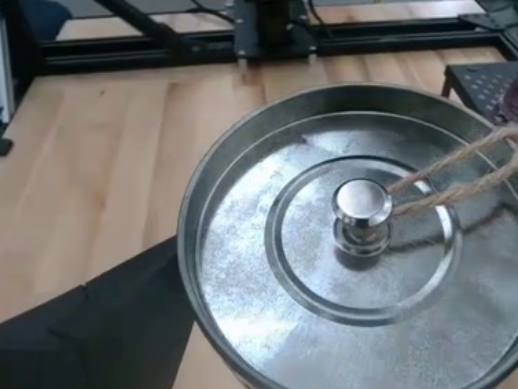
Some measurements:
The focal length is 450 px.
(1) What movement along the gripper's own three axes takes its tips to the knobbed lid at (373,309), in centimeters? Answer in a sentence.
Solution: Move the gripper 0.1cm to the right, 0.1cm down and 2.3cm back.
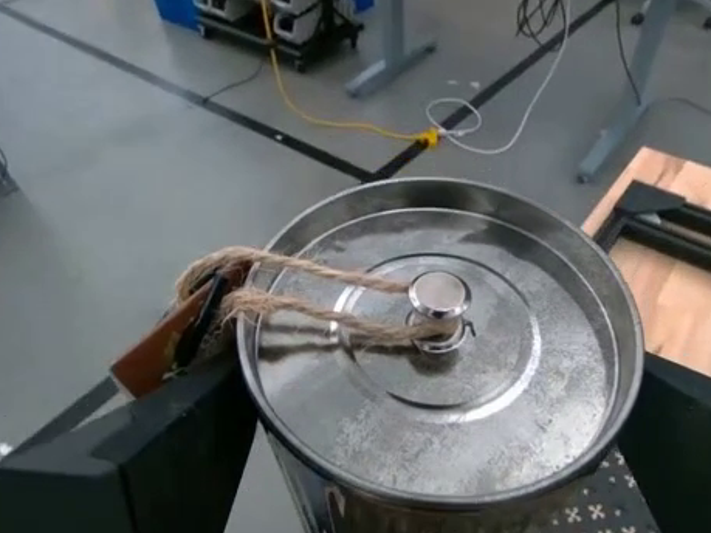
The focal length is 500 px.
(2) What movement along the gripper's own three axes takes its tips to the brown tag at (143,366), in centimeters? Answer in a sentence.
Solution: Move the gripper 5.7cm to the left, 0.8cm up and 1.3cm back.
